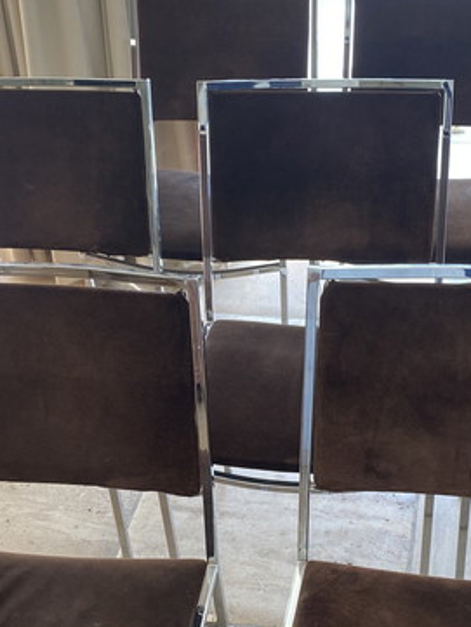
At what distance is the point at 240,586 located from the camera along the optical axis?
189 cm

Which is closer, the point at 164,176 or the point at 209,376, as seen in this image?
the point at 209,376

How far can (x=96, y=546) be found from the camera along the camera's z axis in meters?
2.01

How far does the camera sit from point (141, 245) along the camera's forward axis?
6.68 ft

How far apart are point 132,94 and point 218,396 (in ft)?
2.03

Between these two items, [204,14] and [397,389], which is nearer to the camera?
[397,389]

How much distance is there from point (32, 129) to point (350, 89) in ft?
2.01

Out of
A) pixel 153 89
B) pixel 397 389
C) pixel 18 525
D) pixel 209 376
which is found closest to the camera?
pixel 397 389

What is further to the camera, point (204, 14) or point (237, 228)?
point (204, 14)

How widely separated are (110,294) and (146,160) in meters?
0.72

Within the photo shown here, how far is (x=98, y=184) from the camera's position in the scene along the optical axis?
2.01 m

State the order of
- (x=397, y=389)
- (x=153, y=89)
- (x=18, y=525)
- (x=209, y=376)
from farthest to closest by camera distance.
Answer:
(x=153, y=89) → (x=18, y=525) → (x=209, y=376) → (x=397, y=389)

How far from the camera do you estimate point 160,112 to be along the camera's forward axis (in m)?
2.49

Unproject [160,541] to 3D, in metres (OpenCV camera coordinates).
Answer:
(-0.15, 0.47, 2.02)

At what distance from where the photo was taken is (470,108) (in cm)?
245

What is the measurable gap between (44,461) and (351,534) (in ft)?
2.67

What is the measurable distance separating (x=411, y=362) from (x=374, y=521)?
82cm

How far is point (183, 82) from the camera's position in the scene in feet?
8.13

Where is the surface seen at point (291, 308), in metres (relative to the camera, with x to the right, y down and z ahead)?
(0.16, -0.01, 2.81)

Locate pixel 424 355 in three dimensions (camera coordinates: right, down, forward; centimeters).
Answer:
(24, 5, 129)

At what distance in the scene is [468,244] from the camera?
214cm

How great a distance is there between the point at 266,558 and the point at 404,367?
79 cm

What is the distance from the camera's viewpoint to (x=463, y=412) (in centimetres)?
131
